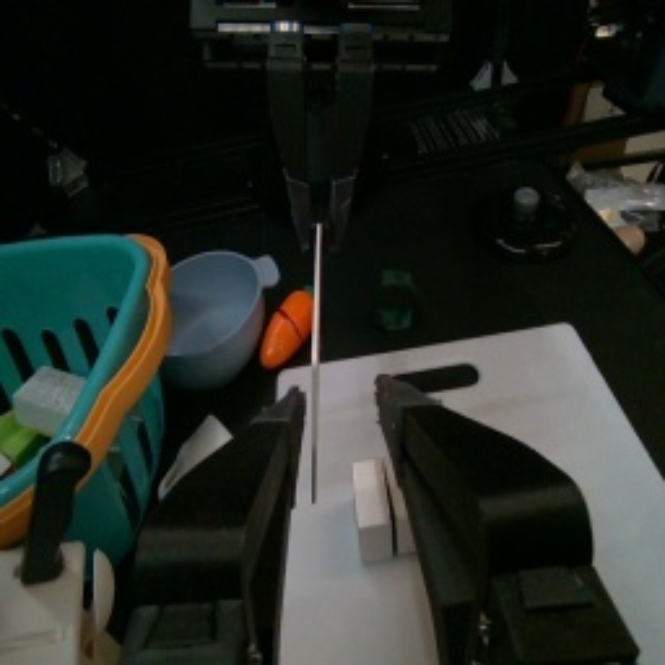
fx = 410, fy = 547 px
The camera is separated from pixel (349, 437) by 30.4 cm.
Pixel (19, 577) appears at a camera distance of 15.8 cm.
From the viewpoint of this photo, pixel (196, 112) is 60.1 cm away.
Ranking pixel (22, 502) and pixel (216, 318) by depth, the farther comes out as pixel (216, 318).
The distance between the lens and pixel (484, 92) is 60.4 cm.
